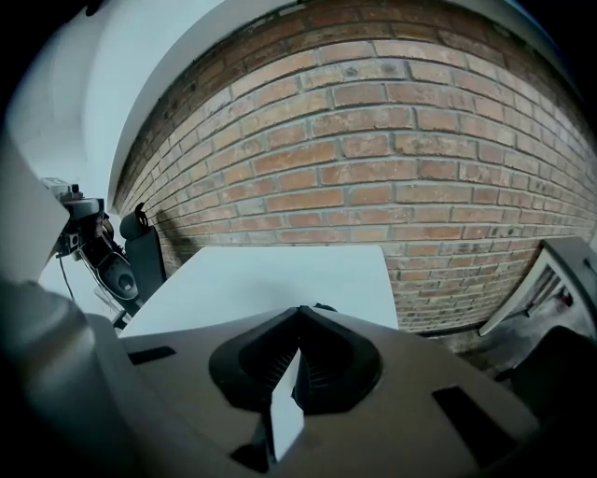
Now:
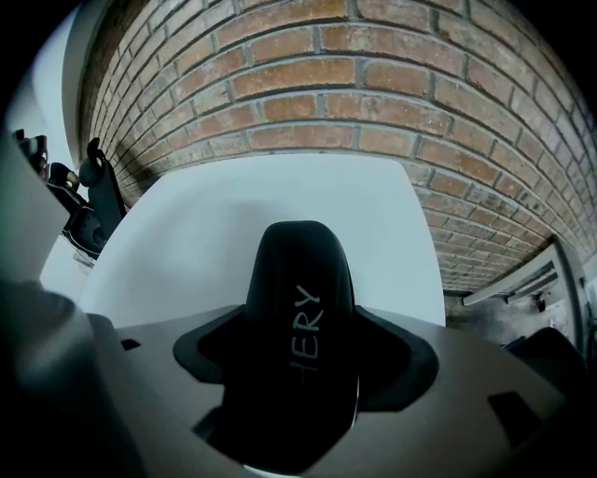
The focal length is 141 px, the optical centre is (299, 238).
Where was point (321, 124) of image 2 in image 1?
[325, 229]
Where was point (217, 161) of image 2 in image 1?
[252, 246]
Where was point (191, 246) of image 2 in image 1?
[249, 313]
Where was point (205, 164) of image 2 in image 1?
[242, 247]
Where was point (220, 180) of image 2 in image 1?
[260, 265]
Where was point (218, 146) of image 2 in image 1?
[254, 237]
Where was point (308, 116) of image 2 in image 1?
[316, 224]
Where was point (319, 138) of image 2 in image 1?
[325, 237]
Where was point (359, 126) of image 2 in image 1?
[349, 228]
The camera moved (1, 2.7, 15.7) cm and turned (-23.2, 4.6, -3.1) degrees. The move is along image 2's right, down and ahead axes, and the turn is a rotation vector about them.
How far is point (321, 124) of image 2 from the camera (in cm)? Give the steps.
In image 1: (325, 229)
Lens distortion: too large to triangulate
Depth by eye ≈ 22.4 cm
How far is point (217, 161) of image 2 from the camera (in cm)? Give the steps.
In image 1: (252, 246)
Lens distortion: too large to triangulate
Depth by eye ≈ 34.4 cm
